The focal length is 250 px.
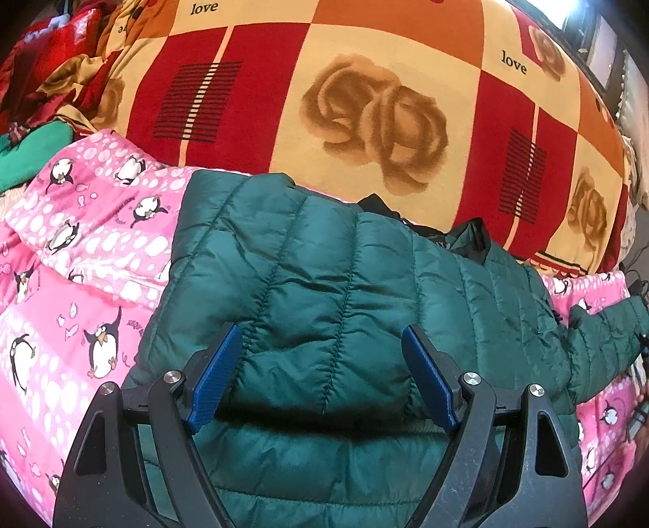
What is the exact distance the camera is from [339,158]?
29.5cm

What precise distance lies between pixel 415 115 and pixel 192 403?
36.0cm

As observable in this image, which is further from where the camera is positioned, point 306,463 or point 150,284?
point 150,284

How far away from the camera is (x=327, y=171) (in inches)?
11.83

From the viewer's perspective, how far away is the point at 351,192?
308mm

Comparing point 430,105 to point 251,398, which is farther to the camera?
point 430,105

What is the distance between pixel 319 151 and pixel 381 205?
10.5 centimetres

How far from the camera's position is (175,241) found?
0.480ft

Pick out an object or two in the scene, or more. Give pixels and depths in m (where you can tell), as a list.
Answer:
- pink penguin-print blanket (81, 264)
- dark green quilted puffer jacket (325, 276): 0.149 m

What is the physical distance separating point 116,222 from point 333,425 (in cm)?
27.9

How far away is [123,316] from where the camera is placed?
146 mm

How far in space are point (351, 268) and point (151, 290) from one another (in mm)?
153

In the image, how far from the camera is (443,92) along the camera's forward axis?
254 millimetres

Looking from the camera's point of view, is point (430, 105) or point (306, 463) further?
point (430, 105)

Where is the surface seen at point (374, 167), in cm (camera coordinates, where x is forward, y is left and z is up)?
(29.7, -6.8, 12.6)

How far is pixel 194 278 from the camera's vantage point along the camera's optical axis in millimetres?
124

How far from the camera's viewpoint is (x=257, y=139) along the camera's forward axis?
0.951ft

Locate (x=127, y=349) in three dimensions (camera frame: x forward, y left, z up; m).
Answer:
(0.127, 0.133, -0.057)
